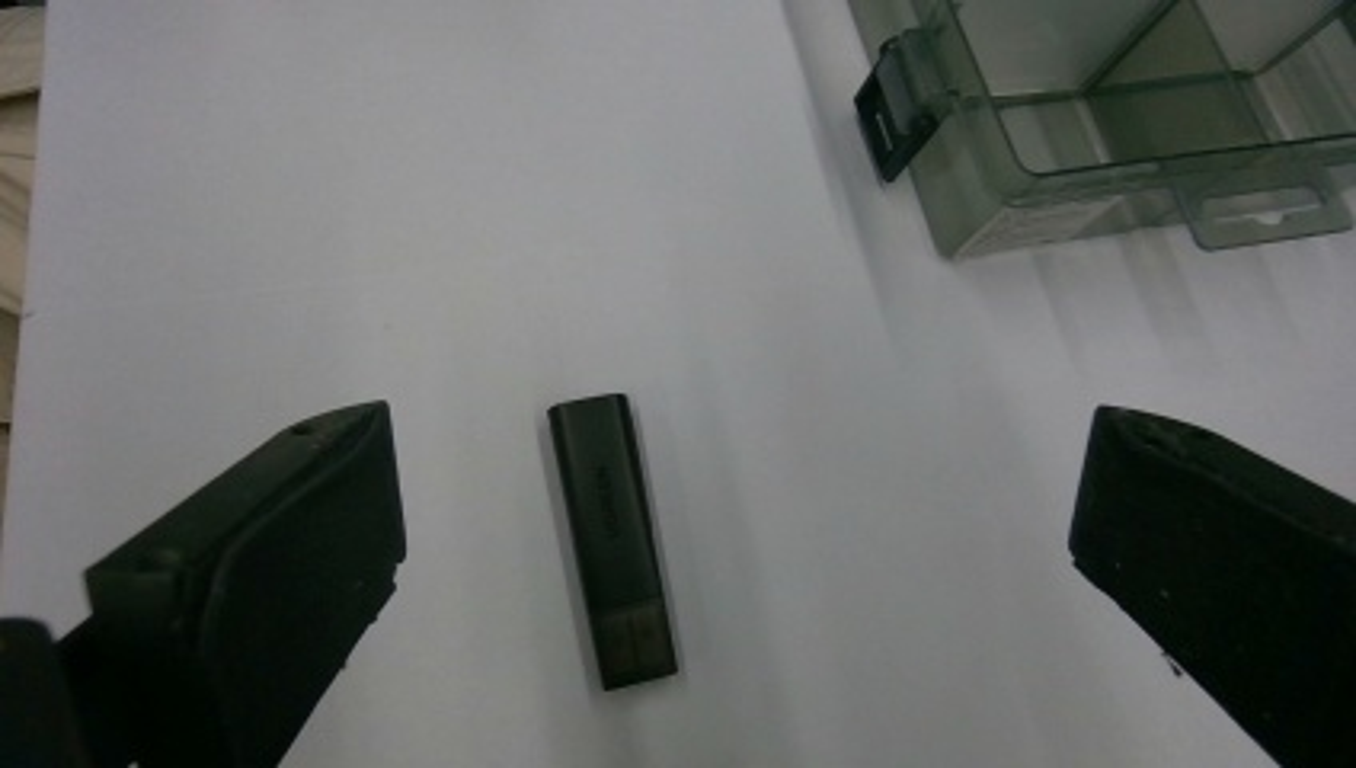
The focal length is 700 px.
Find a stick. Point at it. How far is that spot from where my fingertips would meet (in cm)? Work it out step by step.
Where the fingertips would meet: pixel (731, 423), depth ≈ 11.2 cm
Stick: pixel (609, 536), depth ≈ 14.9 cm
Forward = object depth - fingertip depth = 14.9 - 11.2 = 3.7 cm
Right of the fingertips ≈ -2.3 cm
Down from the fingertips ≈ 2.6 cm
Total distance = √(forward² + right² + down²) = √(3.7² + (-2.3)² + 2.6²) = 5.1 cm
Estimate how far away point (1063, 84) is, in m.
0.200
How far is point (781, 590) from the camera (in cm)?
15.7
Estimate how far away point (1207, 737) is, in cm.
15.6
